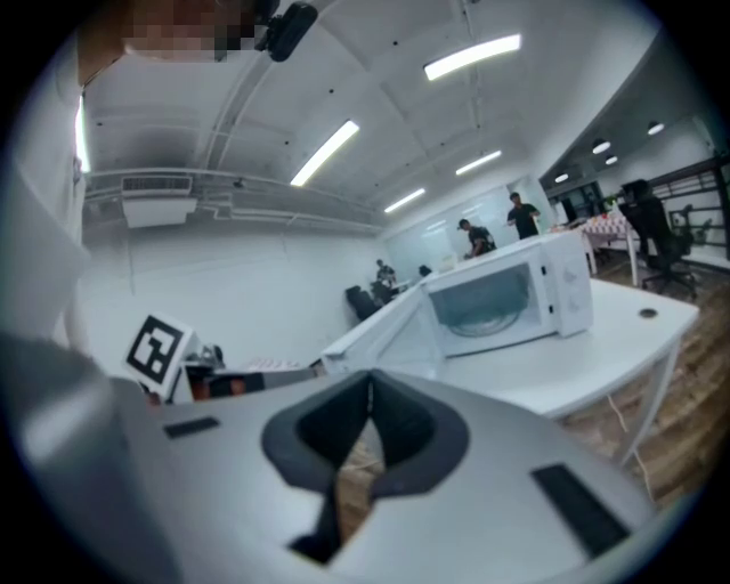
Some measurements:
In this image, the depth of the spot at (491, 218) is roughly 13.7 ft.
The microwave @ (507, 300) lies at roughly 1.7 ft from the camera.
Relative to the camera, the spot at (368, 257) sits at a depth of 17.8 ft.
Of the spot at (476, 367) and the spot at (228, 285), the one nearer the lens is the spot at (476, 367).
